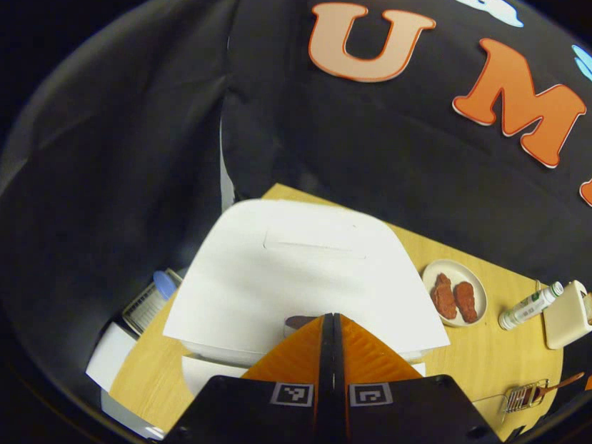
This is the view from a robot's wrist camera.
> Guess how far point [325, 176] is from the lens.
[1] 70.3 centimeters
[2] 39.7 centimeters
[1] 70.3 centimeters
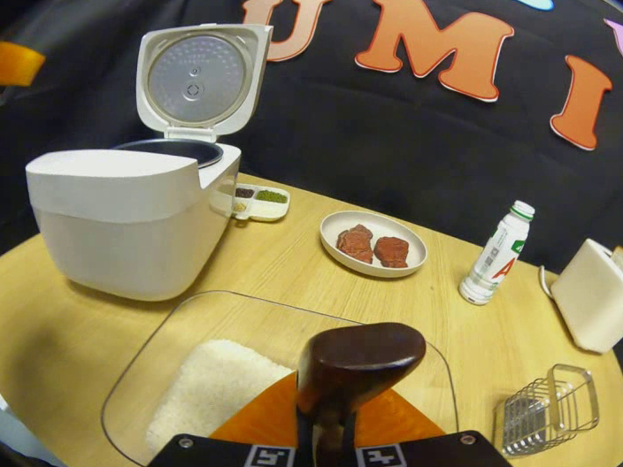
> Guess how far point [154, 429] is from the lens.
[1] 21.8 centimeters
[2] 14.0 centimeters
[2] 14.0 centimeters
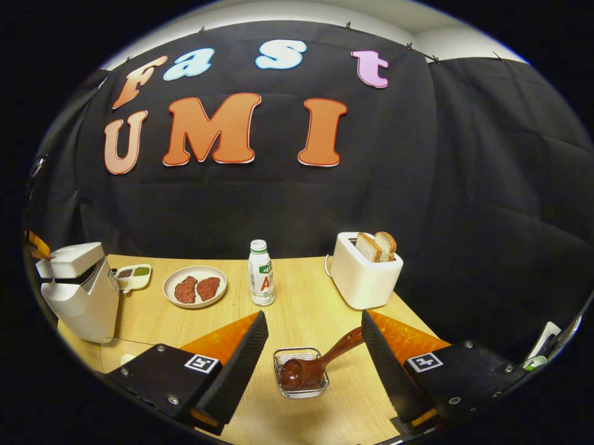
> Guess how far the wooden spoon near [318, 361] is from the lens.
[1] 87.7 centimeters
[2] 21.8 centimeters
[3] 10.9 centimeters
[4] 43.8 centimeters
[2] 21.8 centimeters
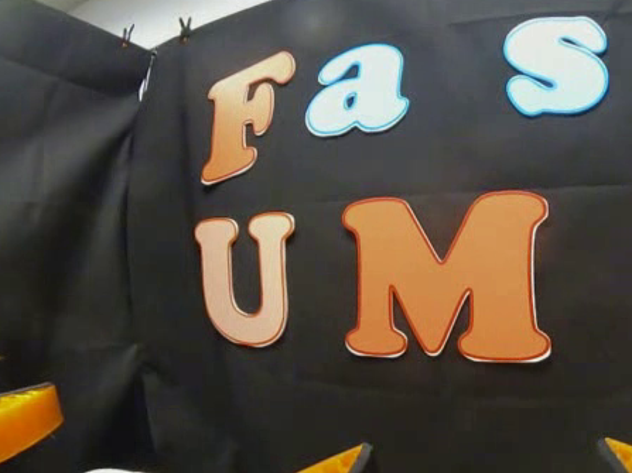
> Guess how far point [463, 304] is from the lens.
[1] 15.9 centimeters
[2] 7.5 centimeters
[3] 70.1 centimeters
[4] 33.3 centimeters
[3] 70.1 centimeters
